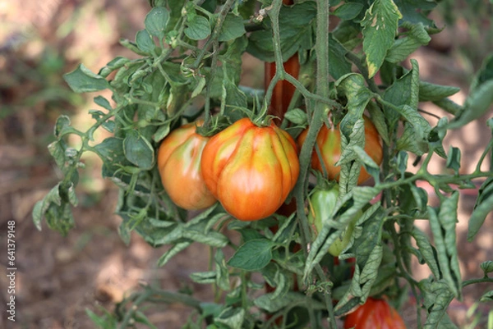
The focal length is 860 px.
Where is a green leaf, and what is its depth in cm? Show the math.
Location: (447, 242)
Opposite edges: (444, 198), (455, 296)
Size in pixels = sqrt((455 - 444)^2 + (296 - 198)^2) = 99 px
Real size ≈ 7.0 cm
Depth = focal length * real size / size in pixels = 860 * 7.0 / 99 = 60.8 cm
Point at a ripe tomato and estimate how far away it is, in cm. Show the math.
Location: (251, 168)
Opposite edges: (250, 220), (251, 121)
Size in pixels = sqrt((251 - 250)^2 + (220 - 121)^2) = 99 px
Real size ≈ 8.4 cm
Depth = focal length * real size / size in pixels = 860 * 8.4 / 99 = 73.0 cm
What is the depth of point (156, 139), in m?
0.81
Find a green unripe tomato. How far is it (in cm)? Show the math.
Location: (324, 212)
Opposite edges: (317, 188), (343, 249)
Size in pixels = sqrt((343 - 317)^2 + (249 - 188)^2) = 66 px
Real size ≈ 5.9 cm
Depth = focal length * real size / size in pixels = 860 * 5.9 / 66 = 76.9 cm
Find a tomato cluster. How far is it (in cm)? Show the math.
Location: (250, 169)
Opposite edges: (158, 166), (380, 162)
Size in pixels = sqrt((380 - 158)^2 + (166 - 162)^2) = 222 px
Real size ≈ 19.0 cm
Depth = focal length * real size / size in pixels = 860 * 19.0 / 222 = 73.6 cm
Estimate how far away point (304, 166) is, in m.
0.75
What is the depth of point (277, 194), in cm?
73.3
